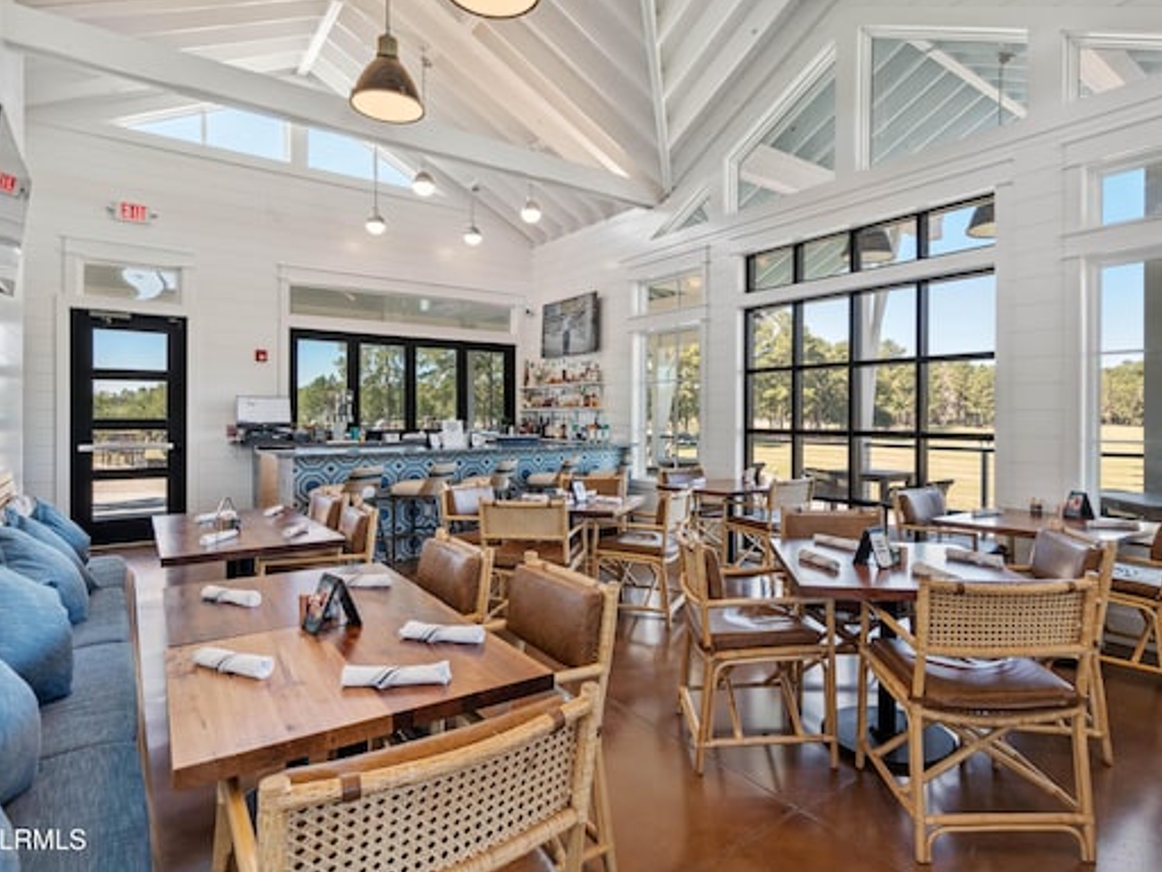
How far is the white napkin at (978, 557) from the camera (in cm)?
303.2
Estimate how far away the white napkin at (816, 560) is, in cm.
282.8
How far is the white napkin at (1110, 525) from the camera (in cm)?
383.0
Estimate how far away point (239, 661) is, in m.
1.665
